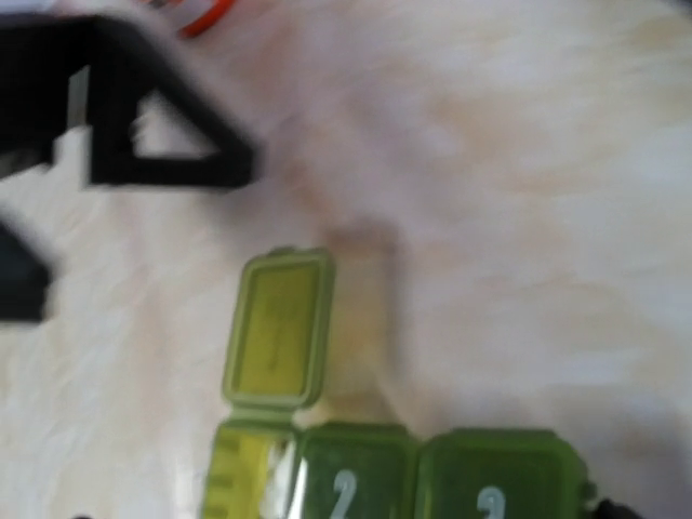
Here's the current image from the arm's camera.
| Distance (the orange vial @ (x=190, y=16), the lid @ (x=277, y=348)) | 21.0cm |
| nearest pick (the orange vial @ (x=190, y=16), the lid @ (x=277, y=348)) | the lid |
